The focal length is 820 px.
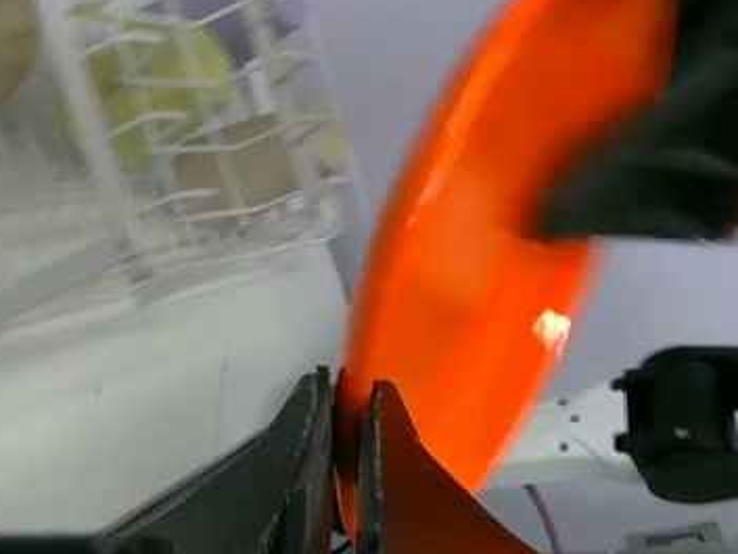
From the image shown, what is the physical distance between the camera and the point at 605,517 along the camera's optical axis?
924 mm

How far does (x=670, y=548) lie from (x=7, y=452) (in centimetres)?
66.9

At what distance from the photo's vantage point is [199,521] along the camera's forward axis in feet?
0.268

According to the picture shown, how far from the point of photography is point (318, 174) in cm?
49.9

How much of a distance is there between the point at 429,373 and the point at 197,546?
13.1 centimetres

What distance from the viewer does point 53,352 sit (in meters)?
0.598

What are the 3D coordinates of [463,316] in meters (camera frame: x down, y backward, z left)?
(0.010, -0.210, -0.024)

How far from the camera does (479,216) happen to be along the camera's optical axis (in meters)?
0.201

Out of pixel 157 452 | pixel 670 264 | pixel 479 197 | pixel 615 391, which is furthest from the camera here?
pixel 670 264

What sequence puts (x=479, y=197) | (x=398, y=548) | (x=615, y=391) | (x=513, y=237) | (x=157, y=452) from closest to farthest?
(x=398, y=548)
(x=479, y=197)
(x=513, y=237)
(x=615, y=391)
(x=157, y=452)

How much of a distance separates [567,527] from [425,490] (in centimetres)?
92.8

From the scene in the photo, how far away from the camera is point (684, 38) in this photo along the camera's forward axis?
238 mm

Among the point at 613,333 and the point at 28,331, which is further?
the point at 613,333

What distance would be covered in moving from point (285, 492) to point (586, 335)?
83.7 cm

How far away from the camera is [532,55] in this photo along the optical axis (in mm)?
185

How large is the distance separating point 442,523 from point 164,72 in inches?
20.82

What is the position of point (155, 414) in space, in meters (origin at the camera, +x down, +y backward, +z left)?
(0.112, -0.662, 0.172)

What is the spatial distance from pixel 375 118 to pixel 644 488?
20.21 inches

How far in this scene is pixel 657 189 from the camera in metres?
0.244

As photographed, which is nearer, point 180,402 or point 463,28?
point 180,402

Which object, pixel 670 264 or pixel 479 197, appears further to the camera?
pixel 670 264

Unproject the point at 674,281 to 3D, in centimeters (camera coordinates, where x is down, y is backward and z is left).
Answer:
(0.5, -83.6, -31.5)

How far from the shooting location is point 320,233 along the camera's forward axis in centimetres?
48.7
